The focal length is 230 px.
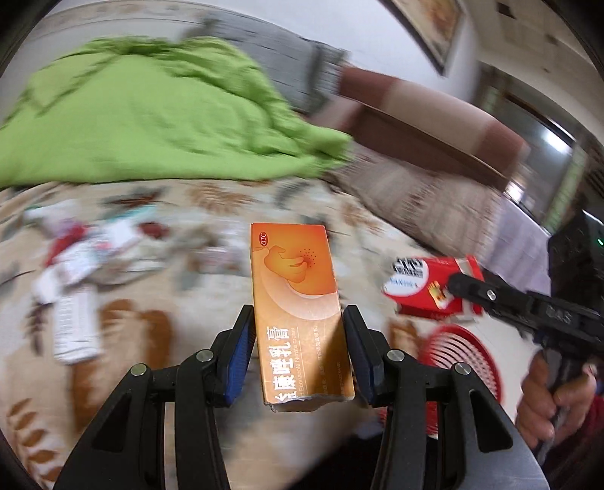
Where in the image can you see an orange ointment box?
(298, 302)

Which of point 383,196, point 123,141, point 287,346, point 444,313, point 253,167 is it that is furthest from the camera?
point 383,196

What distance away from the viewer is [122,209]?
320mm

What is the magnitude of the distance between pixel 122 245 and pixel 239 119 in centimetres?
56.2

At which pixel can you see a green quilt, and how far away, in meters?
(151, 113), 0.418 meters

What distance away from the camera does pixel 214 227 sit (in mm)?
372

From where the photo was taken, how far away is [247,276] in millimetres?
309

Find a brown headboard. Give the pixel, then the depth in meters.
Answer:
[415, 117], 0.706 meters

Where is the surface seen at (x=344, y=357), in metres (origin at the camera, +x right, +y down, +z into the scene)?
(0.020, 0.049, 0.099)

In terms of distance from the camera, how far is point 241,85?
0.60 m

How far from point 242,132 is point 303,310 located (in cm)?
67.0

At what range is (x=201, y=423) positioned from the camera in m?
0.04

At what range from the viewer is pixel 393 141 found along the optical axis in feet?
2.76

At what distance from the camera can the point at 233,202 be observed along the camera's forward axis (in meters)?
0.44

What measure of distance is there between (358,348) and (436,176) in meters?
0.84

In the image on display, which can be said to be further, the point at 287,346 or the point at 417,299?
the point at 417,299

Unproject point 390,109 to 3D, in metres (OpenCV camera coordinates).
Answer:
(0.370, -0.584, 0.773)

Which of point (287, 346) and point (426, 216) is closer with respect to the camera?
point (287, 346)

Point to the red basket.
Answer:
(464, 358)

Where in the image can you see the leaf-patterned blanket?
(189, 271)

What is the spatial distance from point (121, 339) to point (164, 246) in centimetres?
13.5

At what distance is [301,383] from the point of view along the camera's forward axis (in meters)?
0.09
